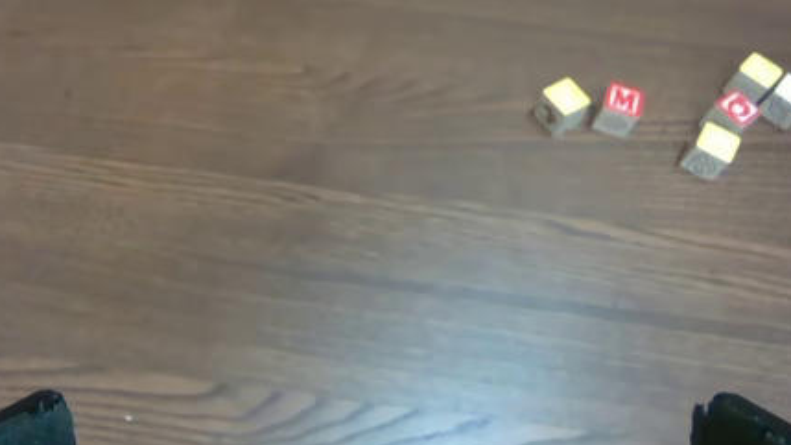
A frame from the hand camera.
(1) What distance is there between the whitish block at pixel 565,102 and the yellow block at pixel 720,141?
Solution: The Euclidean distance from the whitish block at pixel 565,102 to the yellow block at pixel 720,141 measures 12.8 cm.
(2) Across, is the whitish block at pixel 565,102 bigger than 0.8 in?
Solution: yes
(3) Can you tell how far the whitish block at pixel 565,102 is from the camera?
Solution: The depth of the whitish block at pixel 565,102 is 49.3 cm.
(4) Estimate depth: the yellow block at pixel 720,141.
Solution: The estimated depth of the yellow block at pixel 720,141 from the camera is 48.3 cm.
